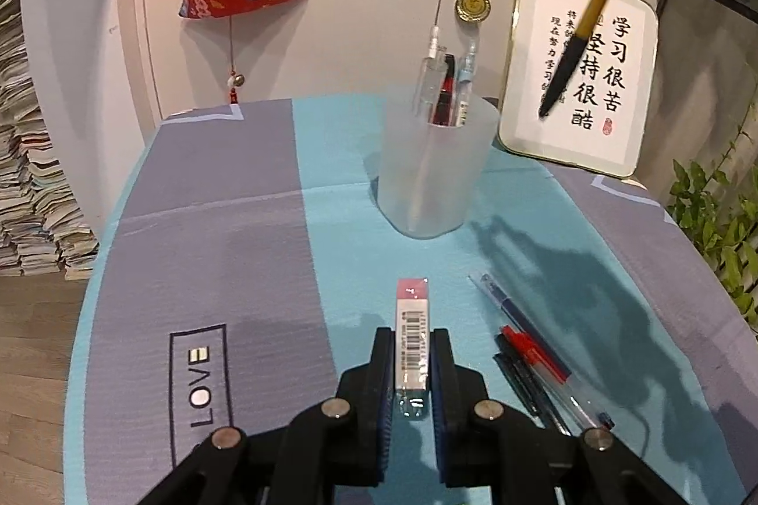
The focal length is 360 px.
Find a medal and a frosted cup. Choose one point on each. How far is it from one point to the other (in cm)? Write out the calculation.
Medal: at (474, 7), depth ≈ 52.5 cm
Frosted cup: at (429, 167), depth ≈ 22.0 cm
Gap across the image ≈ 39.2 cm
Depth gap = 52.5 - 22.0 = 30.5 cm
Total distance = √(gap across the image² + depth gap²) = √(39.2² + 30.5²) = 49.7 cm
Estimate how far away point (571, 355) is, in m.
0.214
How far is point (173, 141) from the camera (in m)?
0.308
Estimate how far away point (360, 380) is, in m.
0.089
